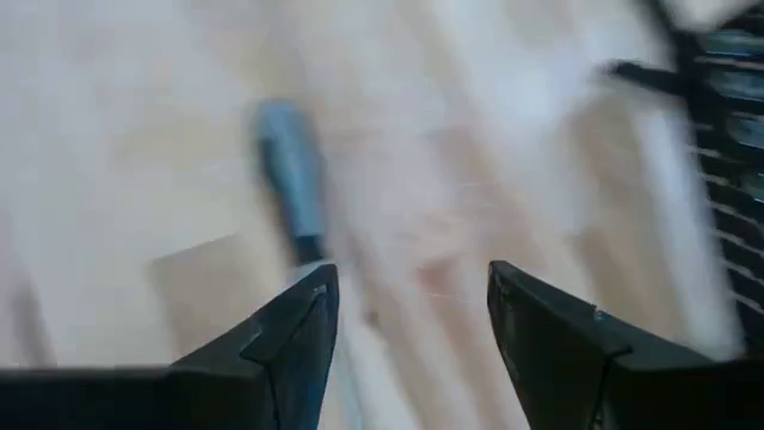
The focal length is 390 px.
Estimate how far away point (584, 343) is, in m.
0.066
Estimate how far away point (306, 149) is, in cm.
23.1
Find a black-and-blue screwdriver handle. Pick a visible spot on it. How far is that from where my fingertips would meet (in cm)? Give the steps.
Where the fingertips would meet: pixel (417, 278), depth ≈ 10.9 cm
Black-and-blue screwdriver handle: pixel (284, 145), depth ≈ 21.8 cm
Ahead = object depth - fingertip depth = 21.8 - 10.9 = 10.9 cm
Right of the fingertips ≈ -6.4 cm
Down from the fingertips ≈ -5.6 cm
Straight-line distance = √(ahead² + right² + down²) = √(10.9² + (-6.4)² + (-5.6)²) = 13.8 cm
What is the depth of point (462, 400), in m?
0.225
